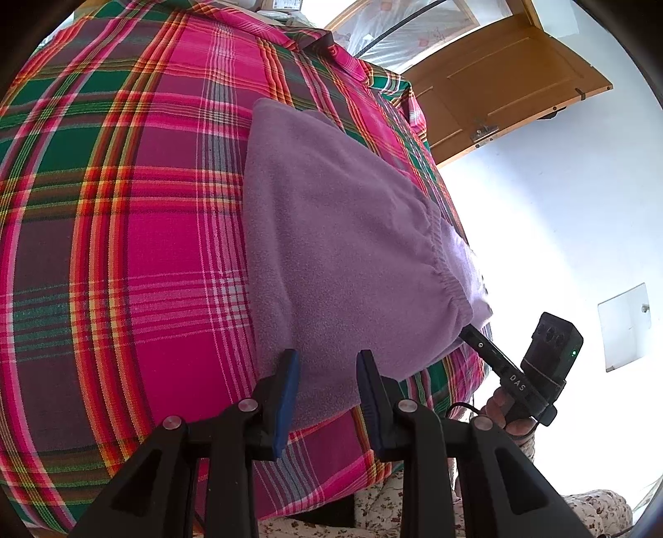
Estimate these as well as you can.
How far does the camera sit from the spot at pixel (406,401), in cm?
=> 8cm
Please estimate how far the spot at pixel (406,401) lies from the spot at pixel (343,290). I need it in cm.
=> 8cm
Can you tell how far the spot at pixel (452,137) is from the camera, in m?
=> 1.13m
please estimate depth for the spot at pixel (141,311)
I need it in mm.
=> 89mm
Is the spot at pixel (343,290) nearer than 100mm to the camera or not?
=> no
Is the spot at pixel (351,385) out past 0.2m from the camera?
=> no
